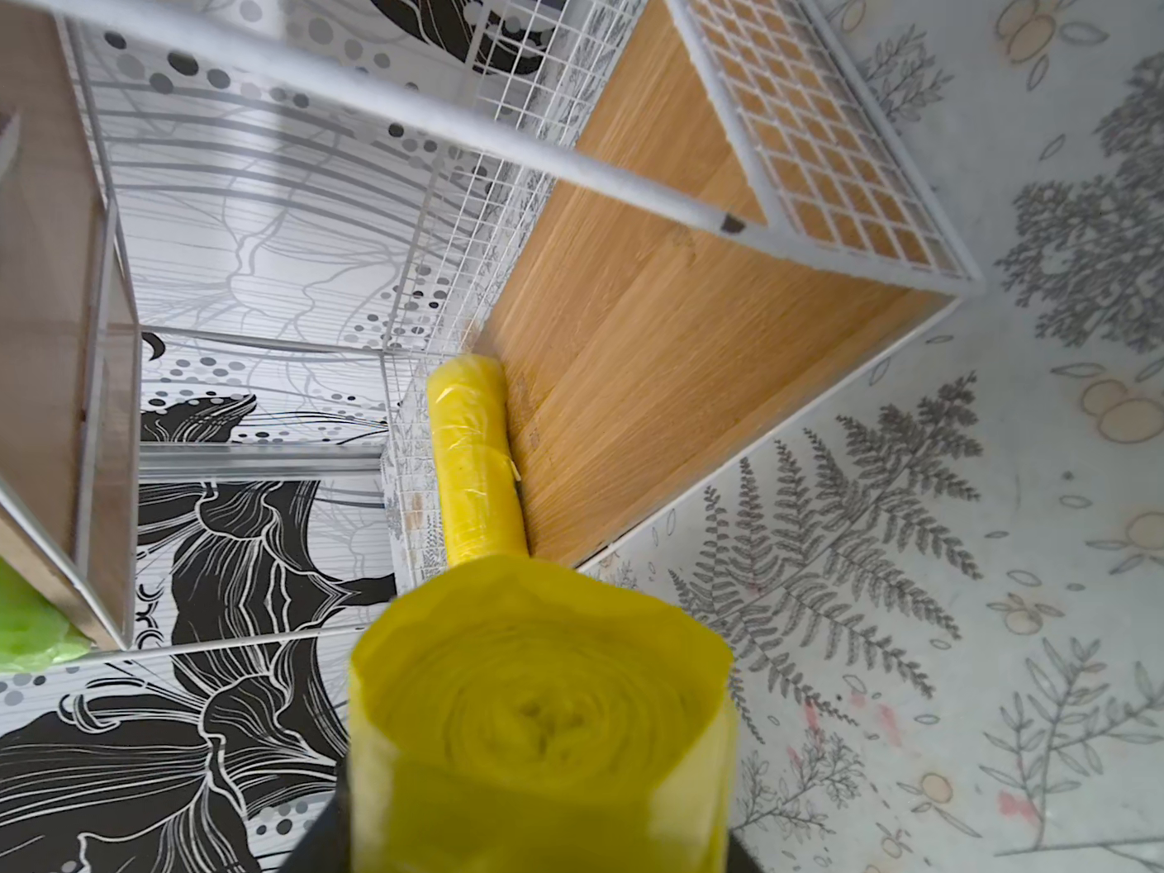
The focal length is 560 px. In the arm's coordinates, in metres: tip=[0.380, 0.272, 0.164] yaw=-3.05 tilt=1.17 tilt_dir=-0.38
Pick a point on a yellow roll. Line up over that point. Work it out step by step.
Yellow roll: pixel (482, 514)
Spot straight below the gripper: (981, 684)
Offset right in the image ≈ -0.240 m
Offset up in the image ≈ 0.033 m
Image right, in the arm's axes = (cos(yaw), sin(yaw)) = (cos(-3.05), sin(-3.05)) = (-0.996, -0.091)
Image up, in the arm's axes = (-sin(yaw), cos(yaw)) = (0.091, -0.996)
Move = offset right · image right + offset up · image up = -0.240 · (-0.996, -0.091) + 0.033 · (0.091, -0.996) = (0.242, -0.011) m
Target = tip + move = (0.380, 0.272) + (0.242, -0.011) = (0.622, 0.261) m
Length of the move = √(0.242² + (-0.011)²) = 0.242 m
Already lined up (within 0.02 m)? 0.242 ≥ 0.02, so no
